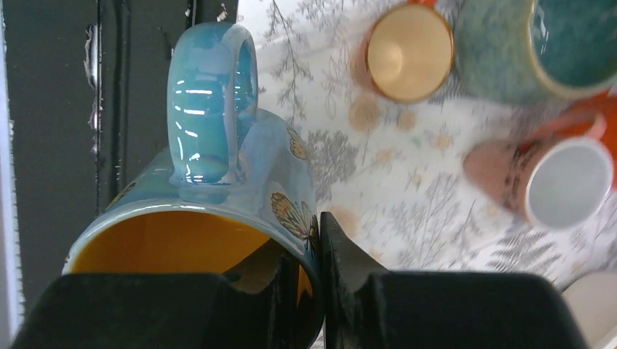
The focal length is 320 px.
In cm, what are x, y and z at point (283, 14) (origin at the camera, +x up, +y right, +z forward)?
(12.9, -2.2, 24.5)

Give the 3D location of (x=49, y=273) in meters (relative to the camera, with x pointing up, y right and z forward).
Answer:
(-0.080, -0.222, 0.263)

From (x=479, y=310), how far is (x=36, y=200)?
0.32 metres

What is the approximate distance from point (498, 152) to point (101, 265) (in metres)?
0.28

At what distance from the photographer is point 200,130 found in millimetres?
89

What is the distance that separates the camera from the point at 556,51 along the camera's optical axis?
24.9 centimetres

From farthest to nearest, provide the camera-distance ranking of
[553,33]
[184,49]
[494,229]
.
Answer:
[494,229] → [553,33] → [184,49]

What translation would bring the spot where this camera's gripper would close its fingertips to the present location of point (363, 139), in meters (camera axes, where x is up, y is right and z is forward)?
(0.053, 0.047, 0.131)

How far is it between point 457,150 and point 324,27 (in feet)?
0.54

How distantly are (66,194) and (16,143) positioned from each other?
0.05m

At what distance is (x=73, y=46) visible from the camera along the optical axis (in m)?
0.23

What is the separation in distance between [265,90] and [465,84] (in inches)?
6.66

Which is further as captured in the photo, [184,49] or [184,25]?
[184,25]

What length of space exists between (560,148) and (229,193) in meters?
0.23

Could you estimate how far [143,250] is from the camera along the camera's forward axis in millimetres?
123

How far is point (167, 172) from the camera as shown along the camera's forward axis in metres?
0.10

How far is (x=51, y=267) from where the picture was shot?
0.862ft

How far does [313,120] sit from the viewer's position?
0.885ft

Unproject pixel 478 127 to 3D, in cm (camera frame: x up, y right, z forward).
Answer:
(4.8, 15.7, 29.4)

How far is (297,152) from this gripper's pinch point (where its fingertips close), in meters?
0.03

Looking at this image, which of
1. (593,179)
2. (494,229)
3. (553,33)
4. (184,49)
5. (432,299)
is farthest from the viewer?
(494,229)

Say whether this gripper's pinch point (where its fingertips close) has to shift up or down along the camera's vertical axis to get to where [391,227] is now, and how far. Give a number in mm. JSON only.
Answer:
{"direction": "down", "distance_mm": 30}

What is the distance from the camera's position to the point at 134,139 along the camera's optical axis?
0.824ft

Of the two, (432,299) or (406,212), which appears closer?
(432,299)

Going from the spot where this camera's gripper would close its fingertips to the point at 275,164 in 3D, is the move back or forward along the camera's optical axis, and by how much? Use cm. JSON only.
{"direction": "back", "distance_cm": 2.7}

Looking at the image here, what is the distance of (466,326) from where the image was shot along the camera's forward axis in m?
0.03

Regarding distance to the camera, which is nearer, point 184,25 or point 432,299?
point 432,299
